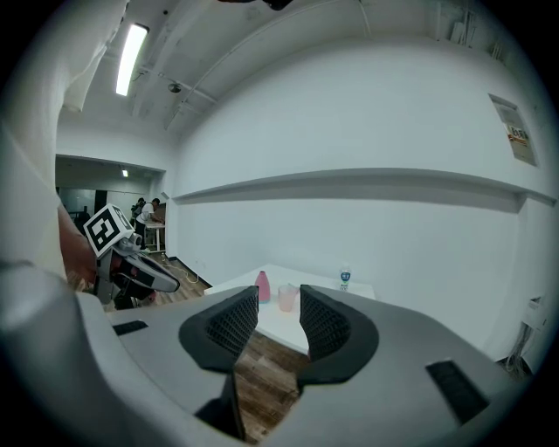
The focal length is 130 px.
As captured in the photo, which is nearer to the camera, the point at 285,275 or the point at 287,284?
the point at 287,284

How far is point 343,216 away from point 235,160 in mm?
1186

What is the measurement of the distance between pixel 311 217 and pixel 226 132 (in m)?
1.51

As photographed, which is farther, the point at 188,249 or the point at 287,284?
the point at 188,249

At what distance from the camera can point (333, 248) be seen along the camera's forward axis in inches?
35.52

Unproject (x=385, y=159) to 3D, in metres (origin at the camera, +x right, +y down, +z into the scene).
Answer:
(0.623, -0.363, 0.594)

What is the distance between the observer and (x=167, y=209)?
9.008ft

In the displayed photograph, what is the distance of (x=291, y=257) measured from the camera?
1.09m

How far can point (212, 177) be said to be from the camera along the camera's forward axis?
60.93 inches

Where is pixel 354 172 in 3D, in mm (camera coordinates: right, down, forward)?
(495, -322, 753)

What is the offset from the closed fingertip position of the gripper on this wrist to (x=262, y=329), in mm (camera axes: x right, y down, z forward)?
(-47, 342, 302)

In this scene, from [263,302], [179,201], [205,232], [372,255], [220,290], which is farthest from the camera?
[179,201]

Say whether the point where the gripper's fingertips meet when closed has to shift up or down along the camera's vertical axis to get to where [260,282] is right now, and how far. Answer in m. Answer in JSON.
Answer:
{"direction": "down", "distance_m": 0.224}

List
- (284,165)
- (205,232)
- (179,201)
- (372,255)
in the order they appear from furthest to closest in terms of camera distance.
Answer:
(179,201) > (205,232) > (284,165) > (372,255)

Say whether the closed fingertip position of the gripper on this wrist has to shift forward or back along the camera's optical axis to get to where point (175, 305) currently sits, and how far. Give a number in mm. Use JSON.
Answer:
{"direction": "back", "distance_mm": 51}

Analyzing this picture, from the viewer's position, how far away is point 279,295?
52.1 cm

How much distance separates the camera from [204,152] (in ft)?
5.74

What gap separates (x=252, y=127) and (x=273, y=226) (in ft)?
3.43

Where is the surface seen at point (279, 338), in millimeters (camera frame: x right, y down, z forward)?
(9, 400, 371)

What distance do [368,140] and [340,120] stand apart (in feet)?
0.83

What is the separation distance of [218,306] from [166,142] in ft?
13.20

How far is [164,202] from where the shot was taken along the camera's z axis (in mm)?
3076

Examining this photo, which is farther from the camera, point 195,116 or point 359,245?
point 195,116

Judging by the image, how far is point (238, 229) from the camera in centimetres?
146.6

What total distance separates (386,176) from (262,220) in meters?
1.08

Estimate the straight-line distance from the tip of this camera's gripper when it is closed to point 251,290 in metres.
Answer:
0.02

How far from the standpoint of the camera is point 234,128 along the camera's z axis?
53.42 inches
